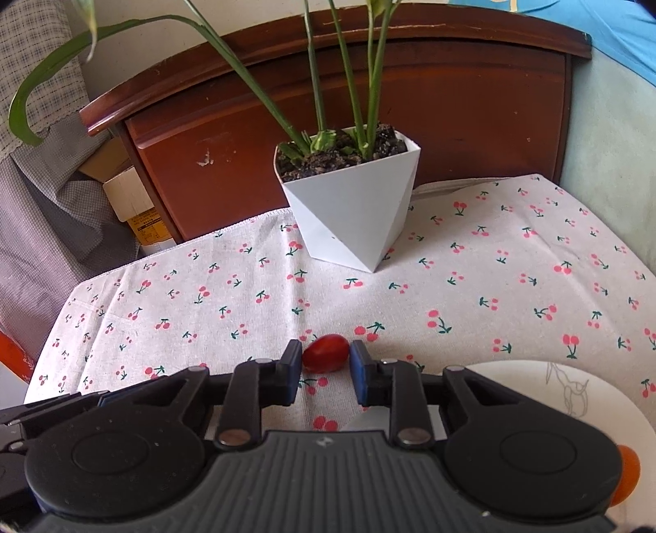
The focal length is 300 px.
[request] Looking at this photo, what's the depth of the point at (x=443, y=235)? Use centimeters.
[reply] 23.2 cm
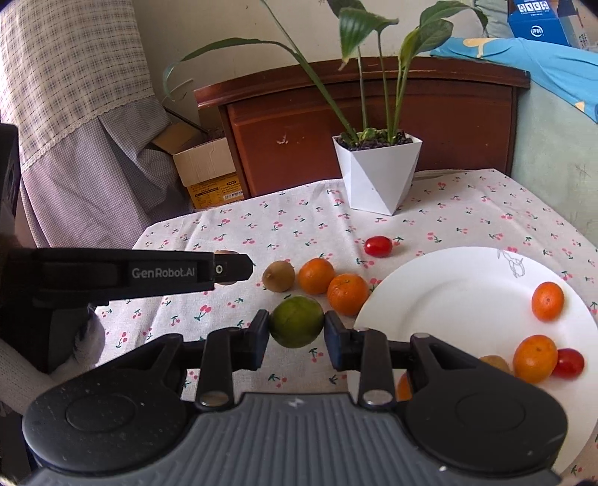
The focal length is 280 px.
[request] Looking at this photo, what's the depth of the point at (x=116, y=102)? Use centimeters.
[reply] 38.4 cm
